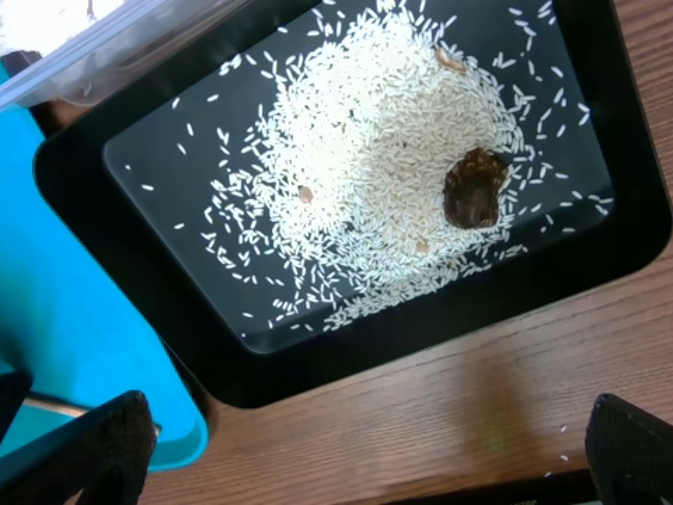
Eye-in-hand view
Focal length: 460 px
Say the depth of the surface at (620,362).
1. 14.2 centimetres
2. 27.9 centimetres
Answer:
2
i need the depth for the surface at (620,84)
1. 36.7 centimetres
2. 18.3 centimetres
Answer:
2
what depth is the surface at (361,264) at
1. 27.3 centimetres
2. 50.1 centimetres
Answer:
1
Give the depth of the surface at (0,411) relative to the camera.
1. 44.5 centimetres
2. 31.7 centimetres
Answer:
2
Order the surface at (470,380) and the surface at (72,396) by distance to the camera: which is closest?
1. the surface at (72,396)
2. the surface at (470,380)
Answer:
2
